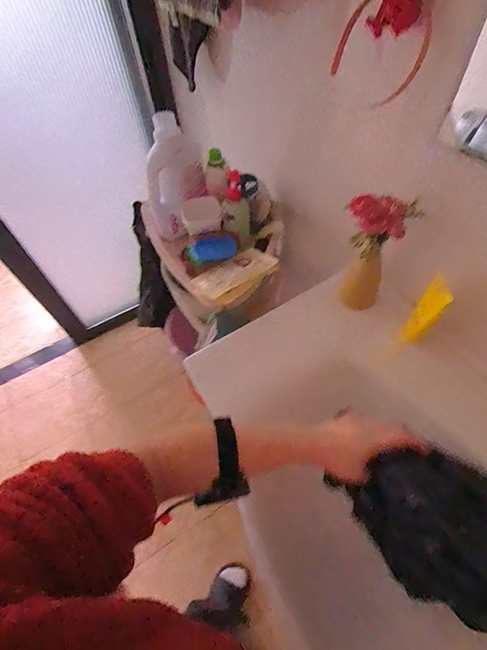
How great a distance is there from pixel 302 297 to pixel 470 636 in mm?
571

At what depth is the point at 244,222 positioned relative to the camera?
0.794 metres

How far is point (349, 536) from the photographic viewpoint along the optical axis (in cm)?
58.7

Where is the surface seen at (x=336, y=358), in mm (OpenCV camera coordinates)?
(183, 65, 645)

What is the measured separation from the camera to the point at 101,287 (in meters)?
1.398

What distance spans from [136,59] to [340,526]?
1.284 metres

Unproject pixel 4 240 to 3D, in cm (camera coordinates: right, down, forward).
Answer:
(-83.4, -29.7, 114.4)

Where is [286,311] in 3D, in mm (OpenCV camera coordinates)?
(87, -27, 654)

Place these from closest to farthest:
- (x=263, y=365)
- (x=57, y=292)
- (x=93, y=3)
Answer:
(x=263, y=365), (x=93, y=3), (x=57, y=292)

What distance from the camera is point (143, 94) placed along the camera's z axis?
1.062 meters

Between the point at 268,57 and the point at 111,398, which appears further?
the point at 111,398

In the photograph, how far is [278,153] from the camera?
942mm

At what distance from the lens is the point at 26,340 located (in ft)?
5.451

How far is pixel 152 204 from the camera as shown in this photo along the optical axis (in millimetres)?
822

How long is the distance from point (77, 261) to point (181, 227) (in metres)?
0.630

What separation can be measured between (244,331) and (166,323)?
0.592m

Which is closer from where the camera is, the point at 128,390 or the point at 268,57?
the point at 268,57

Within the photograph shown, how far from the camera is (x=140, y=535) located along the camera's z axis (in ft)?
0.968

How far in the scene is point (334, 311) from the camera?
2.145 feet

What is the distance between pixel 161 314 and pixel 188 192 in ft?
1.610

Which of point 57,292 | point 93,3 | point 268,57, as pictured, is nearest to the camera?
point 268,57

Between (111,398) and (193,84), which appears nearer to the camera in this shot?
(193,84)

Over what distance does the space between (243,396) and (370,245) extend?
357 mm
